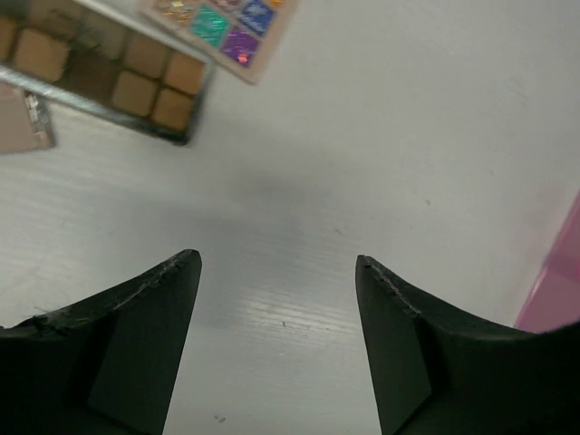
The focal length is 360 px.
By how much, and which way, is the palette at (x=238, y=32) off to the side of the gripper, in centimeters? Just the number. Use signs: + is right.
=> -2.4
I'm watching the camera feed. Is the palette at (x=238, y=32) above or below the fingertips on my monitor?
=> above
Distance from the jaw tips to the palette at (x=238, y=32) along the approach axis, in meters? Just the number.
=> 0.128
